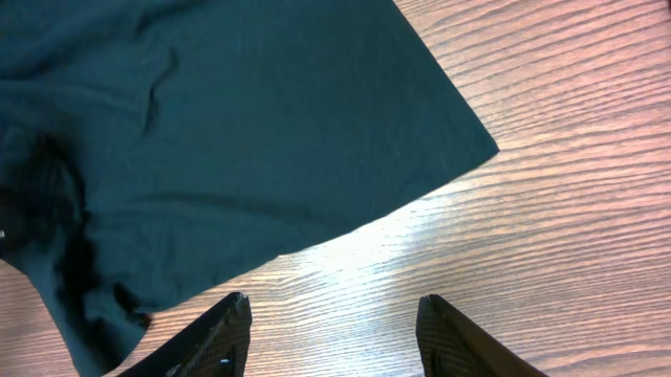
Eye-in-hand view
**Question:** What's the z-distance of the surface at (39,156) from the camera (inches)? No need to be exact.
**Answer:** ~14 in

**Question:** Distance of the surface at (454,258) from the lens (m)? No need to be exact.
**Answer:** ~0.27 m

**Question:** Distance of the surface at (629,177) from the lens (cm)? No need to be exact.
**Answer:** ~25 cm

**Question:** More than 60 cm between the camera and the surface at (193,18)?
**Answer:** no

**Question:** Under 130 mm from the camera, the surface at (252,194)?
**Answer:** no

